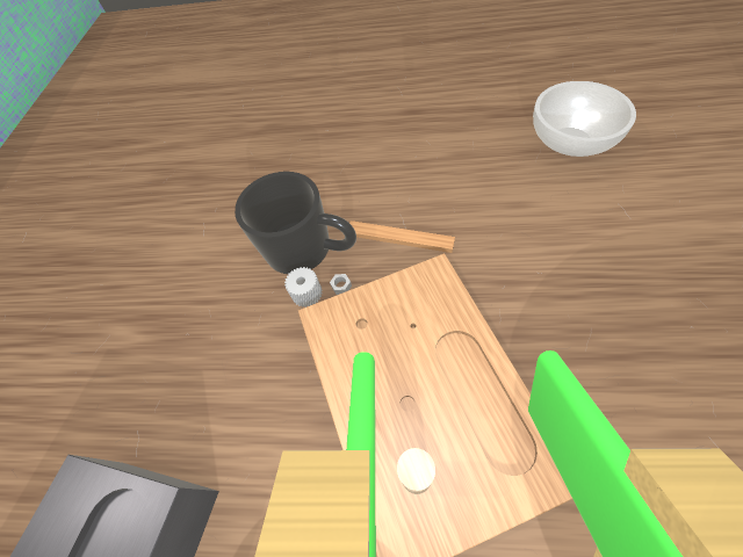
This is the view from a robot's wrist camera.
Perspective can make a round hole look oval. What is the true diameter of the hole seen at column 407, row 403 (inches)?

0.4 in

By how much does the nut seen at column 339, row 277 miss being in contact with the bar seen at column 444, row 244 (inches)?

1.8 in

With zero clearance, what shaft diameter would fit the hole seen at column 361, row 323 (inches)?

0.4 in

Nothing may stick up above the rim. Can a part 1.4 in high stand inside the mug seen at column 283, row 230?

yep

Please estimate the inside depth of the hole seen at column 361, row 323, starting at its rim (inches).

0.2 in

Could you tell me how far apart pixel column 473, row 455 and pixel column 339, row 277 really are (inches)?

6.9 in

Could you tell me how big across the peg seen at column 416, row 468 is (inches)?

0.8 in

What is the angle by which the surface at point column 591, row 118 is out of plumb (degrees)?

49 degrees

